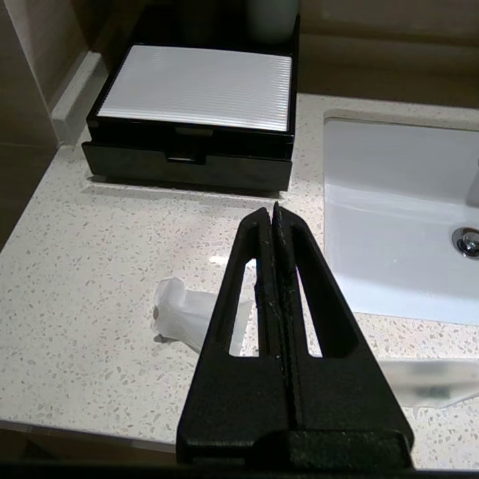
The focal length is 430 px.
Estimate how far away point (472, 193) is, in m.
0.654
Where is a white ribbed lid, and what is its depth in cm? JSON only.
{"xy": [183, 85], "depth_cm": 48.2}
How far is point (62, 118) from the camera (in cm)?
48.5
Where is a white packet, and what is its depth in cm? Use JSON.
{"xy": [183, 305], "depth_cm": 36.0}
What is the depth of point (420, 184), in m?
0.651
